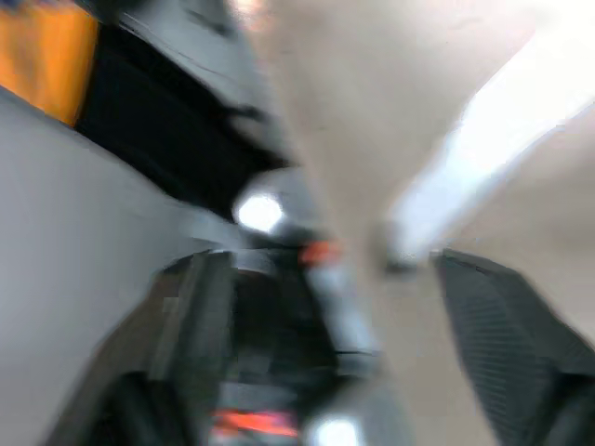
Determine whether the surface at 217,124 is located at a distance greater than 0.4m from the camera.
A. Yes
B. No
A. Yes
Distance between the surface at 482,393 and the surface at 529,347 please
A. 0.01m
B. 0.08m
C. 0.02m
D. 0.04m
C. 0.02m
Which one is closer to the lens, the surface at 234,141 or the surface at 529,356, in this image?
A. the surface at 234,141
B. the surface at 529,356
B. the surface at 529,356
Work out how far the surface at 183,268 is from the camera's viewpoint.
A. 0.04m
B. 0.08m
B. 0.08m
